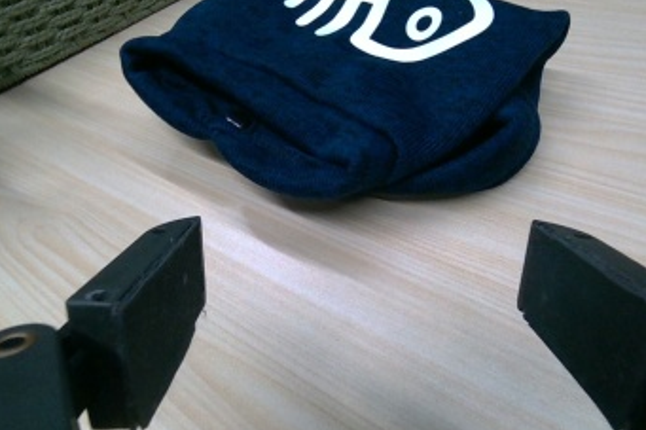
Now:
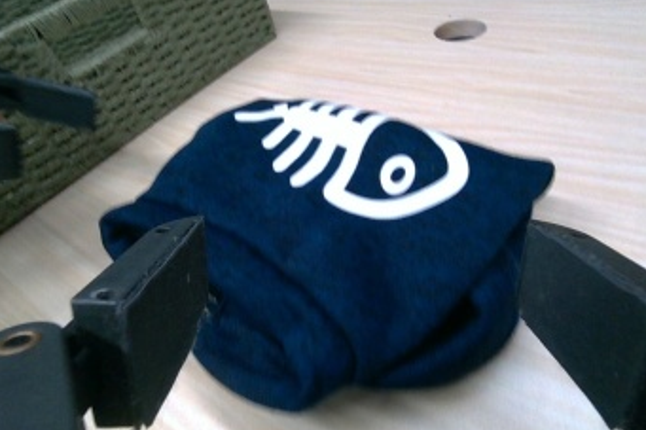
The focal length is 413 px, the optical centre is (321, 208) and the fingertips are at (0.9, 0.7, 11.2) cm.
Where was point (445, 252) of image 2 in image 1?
[474, 77]
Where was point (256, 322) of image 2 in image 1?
[291, 134]
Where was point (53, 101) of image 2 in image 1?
out of view
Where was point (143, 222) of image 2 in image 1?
[170, 49]
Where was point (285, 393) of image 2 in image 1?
[330, 174]
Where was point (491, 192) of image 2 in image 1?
[516, 31]
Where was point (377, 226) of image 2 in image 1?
[404, 67]
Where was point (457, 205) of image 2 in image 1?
[483, 41]
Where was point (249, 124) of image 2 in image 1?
out of view
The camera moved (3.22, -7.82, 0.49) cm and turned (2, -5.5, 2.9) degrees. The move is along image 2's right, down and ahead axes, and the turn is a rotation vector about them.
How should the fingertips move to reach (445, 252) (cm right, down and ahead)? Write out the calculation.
In image 1: (474, 77)
Lens distortion: small
Corrected for the turn = (474, 77) rotated by (-2, 5.5, -2.9) degrees = (512, 79)
Disparity in y = 79 - 252 = -173 px
Pixels from centre = 79 - 208 = -129 px
Depth = (focal length * move down - pixels from centre * move ahead) / disparity = (413 * (-7.82) - (-129) * 0.49) / (-173) = (-3229.66 - (-63.21)) / (-173) = -3166.45 / (-173) = 18.3 cm
Right of the camera = (x - centre x) * depth / focal length = (445 - 321) * 18.3 / 413 = 5.5 cm
Down from the camera = (y - centre y) * depth / focal length = (252 - 208) * 18.3 / 413 = 1.9 cm
From the fingertips = (right, down, depth) - fingertips = (5.5, 1.9, 18.3) - (0.9, 0.7, 11.2) = (4.6, 1.2, 7.1) cm
Between the fingers? no
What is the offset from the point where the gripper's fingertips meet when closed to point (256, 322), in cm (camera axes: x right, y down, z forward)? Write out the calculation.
In image 1: (291, 134)
Lens distortion: small
Corrected for the turn = (291, 134) rotated by (-2, 5.5, -2.9) degrees = (327, 150)
Disparity in y = 150 - 322 = -172 px
Pixels from centre = 150 - 208 = -58 px
Depth = (focal length * move down - pixels from centre * move ahead) / disparity = (413 * (-7.82) - (-58) * 0.49) / (-172) = (-3229.66 - (-28.42)) / (-172) = -3201.24 / (-172) = 18.6 cm
Right of the camera = (x - centre x) * depth / focal length = (256 - 321) * 18.6 / 413 = -2.9 cm
Down from the camera = (y - centre y) * depth / focal length = (322 - 208) * 18.6 / 413 = 5.1 cm
From the fingertips = (right, down, depth) - fingertips = (-2.9, 5.1, 18.6) - (0.9, 0.7, 11.2) = (-3.8, 4.4, 7.4) cm
Between the fingers? no
